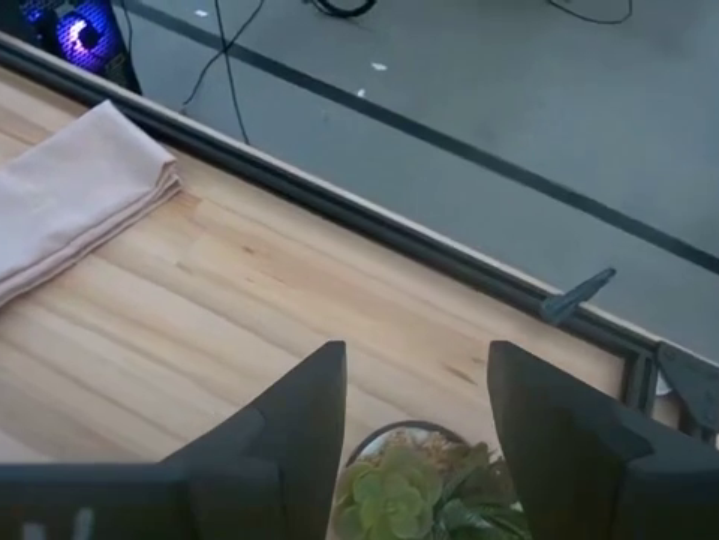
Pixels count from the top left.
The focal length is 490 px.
Tell me the distance from the viewpoint to the small potted plant @ (x=426, y=492). Use inches. Answer in JSON.
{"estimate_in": 11.1}
I'm checking: the point at (x=637, y=255) further than 120 inches from the camera? Answer in JSON.
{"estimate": false}
What's the as-the-crow-flies distance from the small potted plant @ (x=426, y=492) to the point at (x=196, y=411) (inches)? Answer in JSON.
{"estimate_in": 7.2}
